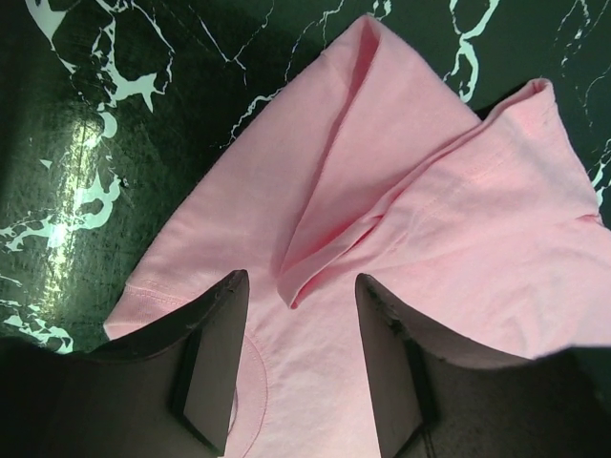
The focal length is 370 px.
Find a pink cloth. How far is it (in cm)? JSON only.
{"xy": [368, 172], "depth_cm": 18.4}
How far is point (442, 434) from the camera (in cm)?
6.1
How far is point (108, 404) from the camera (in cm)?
5.1
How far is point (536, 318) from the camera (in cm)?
26.2
